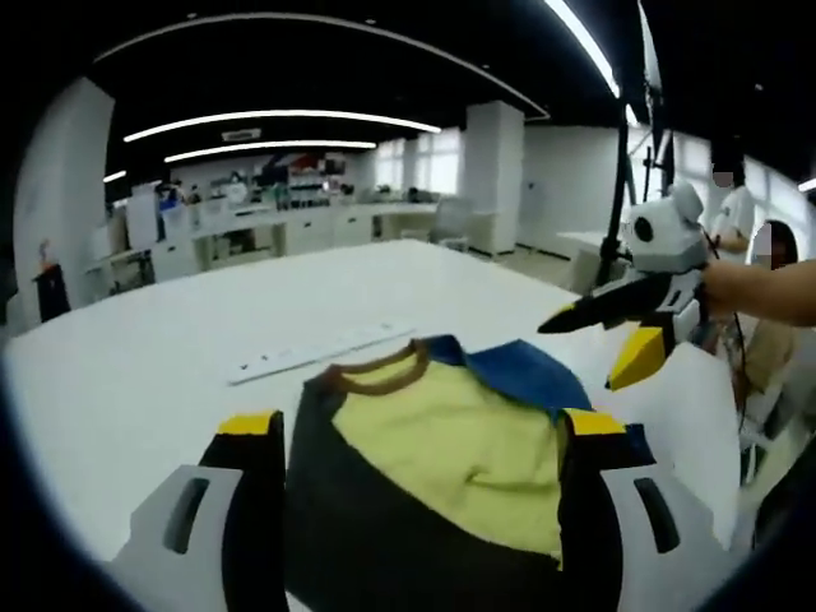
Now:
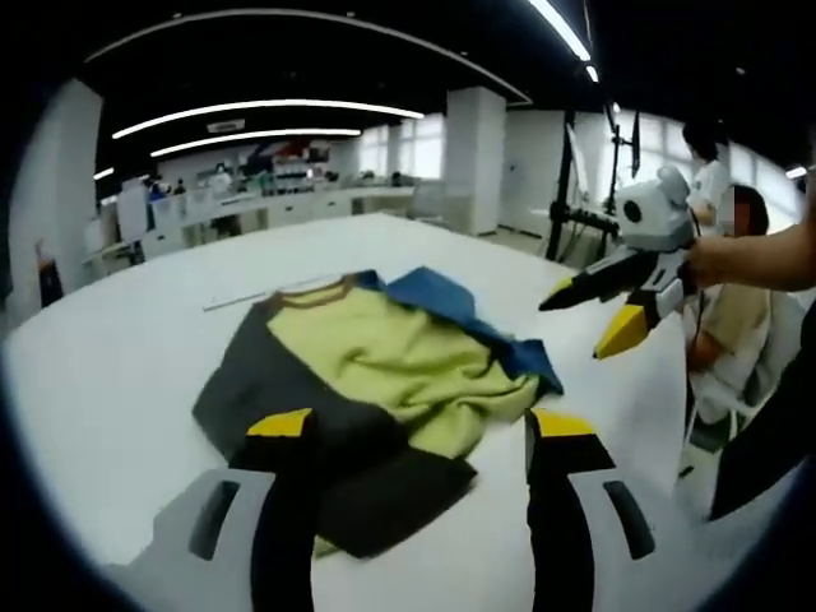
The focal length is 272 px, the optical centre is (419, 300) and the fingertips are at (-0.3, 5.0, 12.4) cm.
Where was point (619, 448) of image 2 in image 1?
out of view
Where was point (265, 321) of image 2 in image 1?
[329, 417]
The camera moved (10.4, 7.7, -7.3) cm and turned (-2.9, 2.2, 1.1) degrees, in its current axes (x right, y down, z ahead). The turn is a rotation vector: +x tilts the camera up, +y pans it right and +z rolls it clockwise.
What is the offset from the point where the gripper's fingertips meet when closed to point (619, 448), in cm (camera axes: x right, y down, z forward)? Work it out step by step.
In image 1: out of view, so can't triangulate
Depth by eye ≈ 15.7 cm
Right of the camera ≈ 17.0 cm
Down from the camera ≈ 12.6 cm
From the fingertips = (right, down, depth) − fingertips = (17.0, 12.6, 15.7) − (-0.3, 5.0, 12.4) = (17.3, 7.6, 3.3) cm
Between the fingers? no
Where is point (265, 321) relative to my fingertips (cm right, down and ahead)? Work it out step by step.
In image 1: (329, 417)
Lens distortion: too large to triangulate
Depth by eye ≈ 30.9 cm
Right of the camera ≈ -19.8 cm
Down from the camera ≈ 2.8 cm
From the fingertips = (right, down, depth) − fingertips = (-19.8, 2.8, 30.9) − (-0.3, 5.0, 12.4) = (-19.5, -2.2, 18.5) cm
Between the fingers? no
